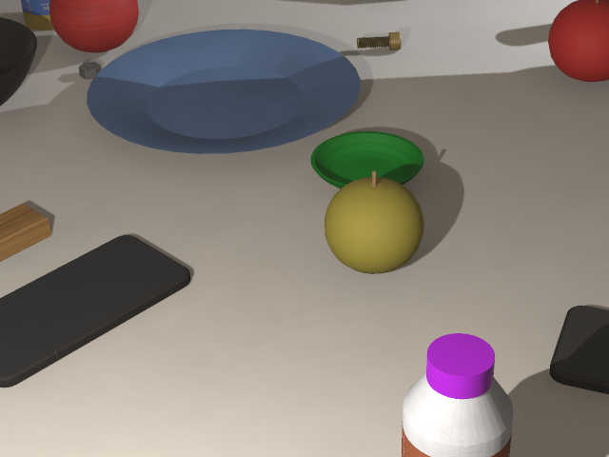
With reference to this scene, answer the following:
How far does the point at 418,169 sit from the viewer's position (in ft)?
2.73

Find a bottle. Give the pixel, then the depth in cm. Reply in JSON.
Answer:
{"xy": [457, 404], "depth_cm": 52.4}

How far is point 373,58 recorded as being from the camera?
40.03 inches

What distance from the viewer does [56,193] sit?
0.85 m

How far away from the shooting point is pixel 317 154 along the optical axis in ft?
2.80

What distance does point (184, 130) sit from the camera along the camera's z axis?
911 mm

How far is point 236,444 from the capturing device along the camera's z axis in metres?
0.63

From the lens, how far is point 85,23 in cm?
99.7

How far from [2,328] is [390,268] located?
9.34 inches

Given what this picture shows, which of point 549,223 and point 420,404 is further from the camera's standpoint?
point 549,223

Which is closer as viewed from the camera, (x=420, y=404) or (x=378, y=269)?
(x=420, y=404)

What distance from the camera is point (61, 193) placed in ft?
2.78

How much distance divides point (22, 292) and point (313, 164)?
0.23 m

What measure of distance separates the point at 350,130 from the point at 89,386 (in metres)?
0.33

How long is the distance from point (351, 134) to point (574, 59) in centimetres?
19.9

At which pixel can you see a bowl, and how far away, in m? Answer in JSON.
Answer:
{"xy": [366, 157], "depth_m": 0.869}

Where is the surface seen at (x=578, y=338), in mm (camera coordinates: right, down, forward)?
(157, 63, 683)

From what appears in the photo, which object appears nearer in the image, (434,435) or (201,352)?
(434,435)

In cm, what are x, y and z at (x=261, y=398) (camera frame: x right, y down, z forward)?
(-2.4, 9.4, 66.0)
